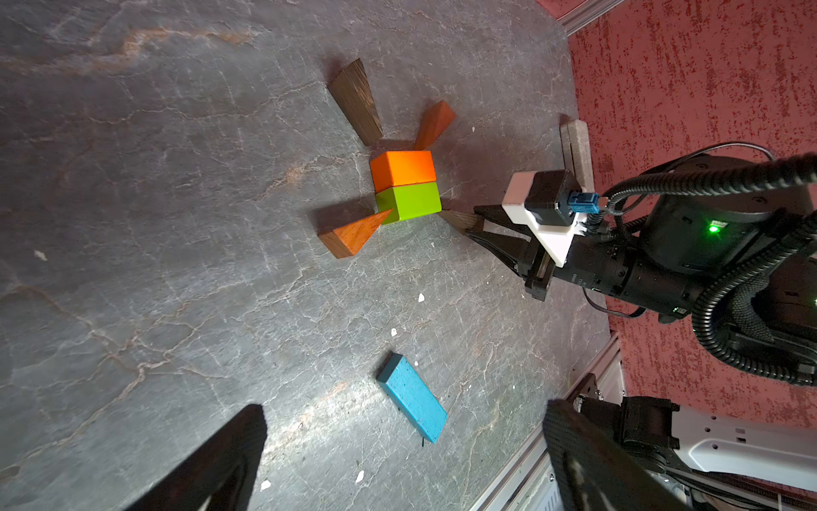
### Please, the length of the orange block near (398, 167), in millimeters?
64 mm

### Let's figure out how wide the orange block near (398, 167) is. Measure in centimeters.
3.0 cm

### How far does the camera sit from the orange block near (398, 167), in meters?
0.267 m

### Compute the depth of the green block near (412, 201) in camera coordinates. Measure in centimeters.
27.6 cm

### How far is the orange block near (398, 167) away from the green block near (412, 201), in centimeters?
3.2 cm

